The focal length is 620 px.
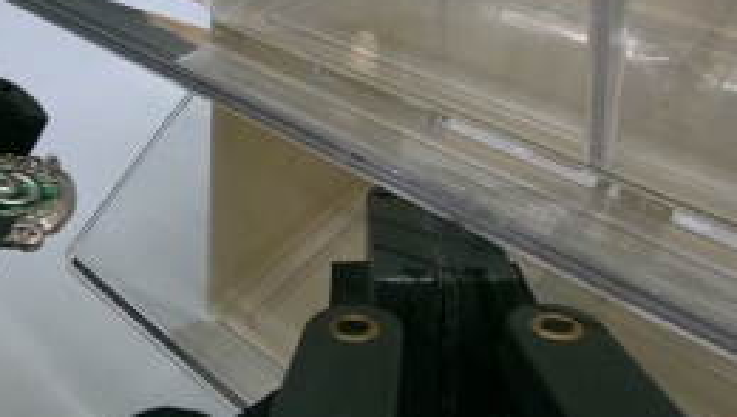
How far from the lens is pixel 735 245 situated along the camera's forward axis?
112mm

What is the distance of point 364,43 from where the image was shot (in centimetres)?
18.1

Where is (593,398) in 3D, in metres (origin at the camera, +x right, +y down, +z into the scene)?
(0.022, 0.018, 0.060)

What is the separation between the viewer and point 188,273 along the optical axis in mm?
275

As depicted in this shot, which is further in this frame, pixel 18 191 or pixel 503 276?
pixel 18 191

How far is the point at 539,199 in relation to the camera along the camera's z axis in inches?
4.30

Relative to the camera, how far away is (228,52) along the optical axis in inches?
7.13

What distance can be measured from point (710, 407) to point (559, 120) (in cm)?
14.7

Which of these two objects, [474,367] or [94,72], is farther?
[94,72]

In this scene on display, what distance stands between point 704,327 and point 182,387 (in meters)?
0.212

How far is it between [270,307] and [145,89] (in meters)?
0.217

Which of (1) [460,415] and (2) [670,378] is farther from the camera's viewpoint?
(2) [670,378]

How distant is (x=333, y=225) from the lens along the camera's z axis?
0.979 ft

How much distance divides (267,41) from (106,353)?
0.502 feet

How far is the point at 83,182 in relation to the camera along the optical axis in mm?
338

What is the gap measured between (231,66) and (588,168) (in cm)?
9.4

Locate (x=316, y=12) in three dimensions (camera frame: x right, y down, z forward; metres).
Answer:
(-0.017, -0.062, 0.193)

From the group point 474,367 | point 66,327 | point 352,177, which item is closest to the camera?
point 474,367

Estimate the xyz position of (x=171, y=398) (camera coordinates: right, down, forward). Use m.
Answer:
(-0.077, 0.074, 0.241)

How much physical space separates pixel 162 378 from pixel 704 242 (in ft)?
0.686

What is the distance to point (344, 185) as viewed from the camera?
30.3cm

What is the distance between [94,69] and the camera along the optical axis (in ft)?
1.408

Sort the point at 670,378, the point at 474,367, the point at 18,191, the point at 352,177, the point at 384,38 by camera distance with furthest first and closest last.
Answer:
the point at 352,177, the point at 670,378, the point at 384,38, the point at 18,191, the point at 474,367
